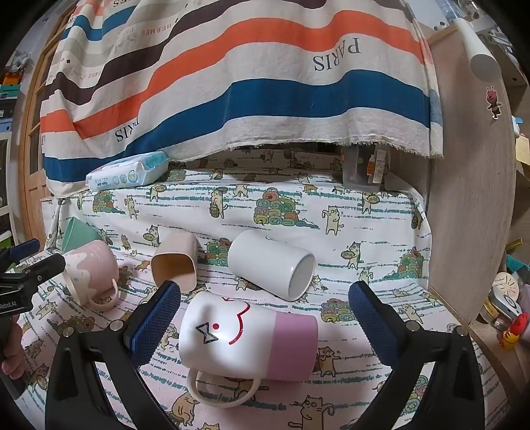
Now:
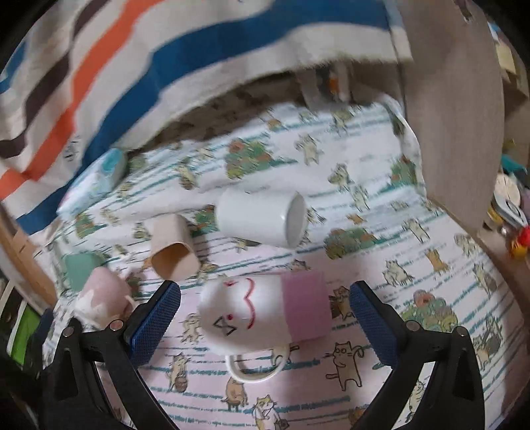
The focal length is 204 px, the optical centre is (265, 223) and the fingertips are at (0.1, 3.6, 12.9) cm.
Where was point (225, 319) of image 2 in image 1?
[210, 326]
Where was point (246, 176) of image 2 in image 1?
[270, 225]
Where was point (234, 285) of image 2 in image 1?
[230, 302]
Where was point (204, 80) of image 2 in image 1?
[266, 126]
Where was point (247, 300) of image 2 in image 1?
[238, 317]
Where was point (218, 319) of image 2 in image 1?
[203, 324]
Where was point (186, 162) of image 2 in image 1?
[221, 191]
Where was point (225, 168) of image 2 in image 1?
[254, 211]
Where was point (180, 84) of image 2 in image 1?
[245, 121]
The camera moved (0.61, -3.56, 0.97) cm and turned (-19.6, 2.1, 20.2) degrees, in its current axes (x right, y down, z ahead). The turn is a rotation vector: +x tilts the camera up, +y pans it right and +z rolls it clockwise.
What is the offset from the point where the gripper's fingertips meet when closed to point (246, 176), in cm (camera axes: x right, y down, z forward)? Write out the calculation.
In image 1: (270, 225)
Lens distortion: too large to triangulate
Depth by eye ≈ 31.5 cm
Right of the camera = (x - centre x) × depth / focal length = (246 - 265) × 31.5 / 204 = -2.9 cm
Down from the camera = (y - centre y) × depth / focal length = (176 - 223) × 31.5 / 204 = -7.3 cm
From the fingertips = (right, down, depth) - fingertips = (-2.9, -7.3, 31.5) - (0.1, 3.6, 12.9) = (-3.0, -10.9, 18.6) cm
Between the fingers? no
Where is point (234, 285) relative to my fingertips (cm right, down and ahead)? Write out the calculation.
In image 1: (230, 302)
Lens distortion: small
Corrected for the turn = (230, 302) rotated by (19.6, -2.1, -20.2) degrees = (241, 238)
Parallax in y = 238 - 285 = -47 px
Pixels from centre = 238 - 223 = 15 px
Depth = (focal length × move down - pixels from centre × move ahead) / parallax = (204 × (-3.56) - 15 × 0.97) / (-47) = (-726.24 - 14.55) / (-47) = -740.79 / (-47) = 15.8 cm
Right of the camera ≈ -2.5 cm
Down from the camera ≈ 5.0 cm
From the fingertips = (right, down, depth) - fingertips = (-2.5, 5.0, 15.8) - (0.1, 3.6, 12.9) = (-2.6, 1.4, 2.9) cm
Between the fingers? no
